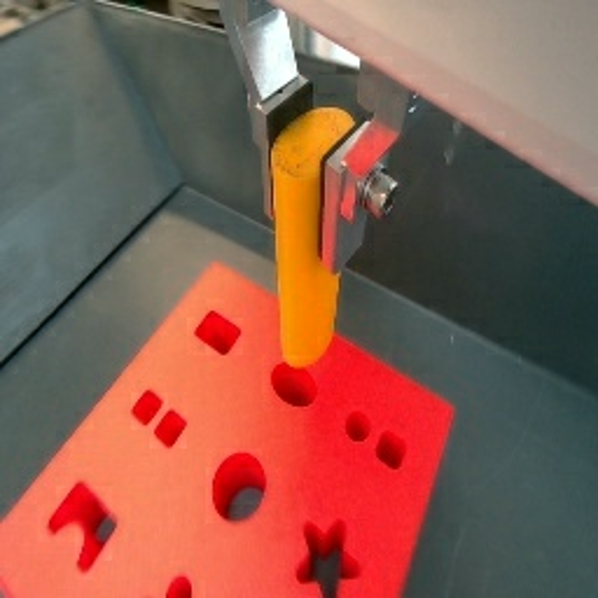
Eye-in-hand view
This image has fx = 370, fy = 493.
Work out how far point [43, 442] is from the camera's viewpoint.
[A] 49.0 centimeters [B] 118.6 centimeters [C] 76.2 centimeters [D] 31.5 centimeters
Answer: [D] 31.5 centimeters
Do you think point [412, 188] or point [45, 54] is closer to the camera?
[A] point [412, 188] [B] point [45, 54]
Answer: [A] point [412, 188]
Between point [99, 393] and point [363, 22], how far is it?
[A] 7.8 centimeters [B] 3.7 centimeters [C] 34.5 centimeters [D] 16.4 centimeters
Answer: [C] 34.5 centimeters
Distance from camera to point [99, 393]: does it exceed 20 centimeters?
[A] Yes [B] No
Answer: [A] Yes
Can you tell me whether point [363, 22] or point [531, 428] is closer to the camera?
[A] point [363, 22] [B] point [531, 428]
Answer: [A] point [363, 22]
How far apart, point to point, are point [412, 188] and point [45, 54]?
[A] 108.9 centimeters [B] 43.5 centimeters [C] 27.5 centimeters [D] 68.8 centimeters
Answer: [B] 43.5 centimeters
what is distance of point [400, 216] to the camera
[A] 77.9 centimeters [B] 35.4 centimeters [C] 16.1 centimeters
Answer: [B] 35.4 centimeters
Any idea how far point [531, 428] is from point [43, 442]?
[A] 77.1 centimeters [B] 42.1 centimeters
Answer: [B] 42.1 centimeters
